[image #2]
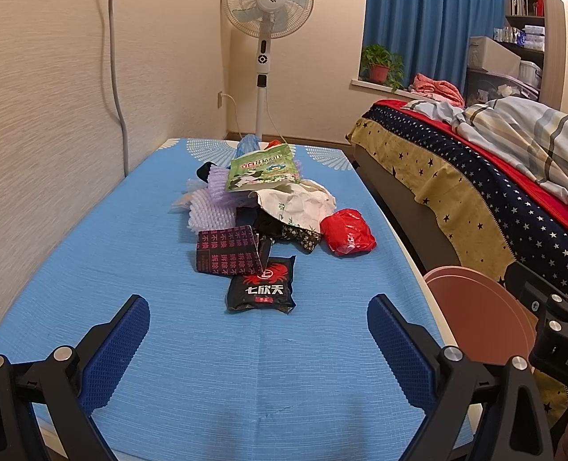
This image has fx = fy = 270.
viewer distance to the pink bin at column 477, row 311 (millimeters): 399
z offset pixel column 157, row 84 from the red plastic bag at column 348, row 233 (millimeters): 163
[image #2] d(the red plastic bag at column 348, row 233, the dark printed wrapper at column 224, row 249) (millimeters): 160
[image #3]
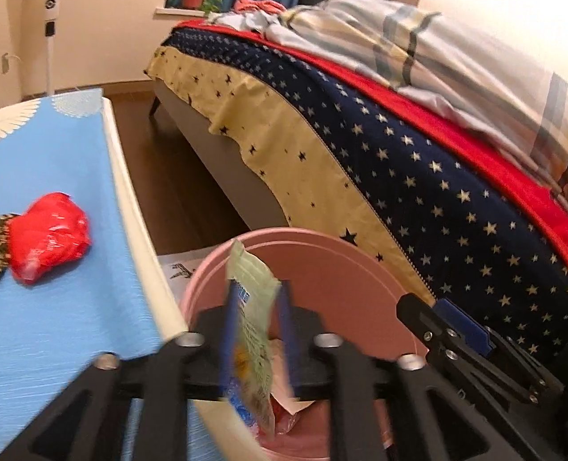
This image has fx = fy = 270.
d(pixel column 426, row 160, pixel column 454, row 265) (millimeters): 108
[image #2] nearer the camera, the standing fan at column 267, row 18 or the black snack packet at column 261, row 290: black snack packet
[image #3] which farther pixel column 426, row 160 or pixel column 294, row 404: pixel column 294, row 404
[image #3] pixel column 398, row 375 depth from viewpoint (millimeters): 65
